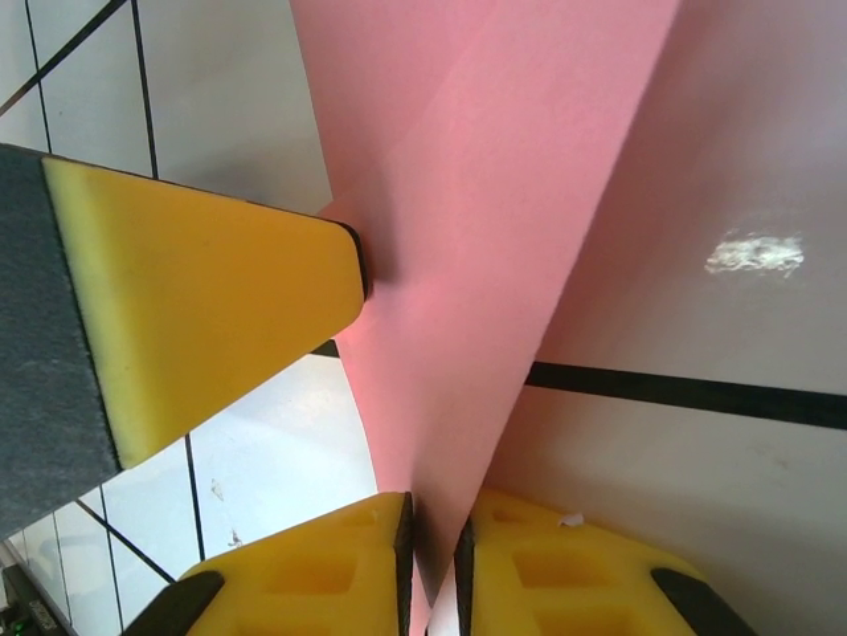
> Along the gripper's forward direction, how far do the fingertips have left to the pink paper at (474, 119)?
about 13 mm
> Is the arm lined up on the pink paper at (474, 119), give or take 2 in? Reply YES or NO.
NO
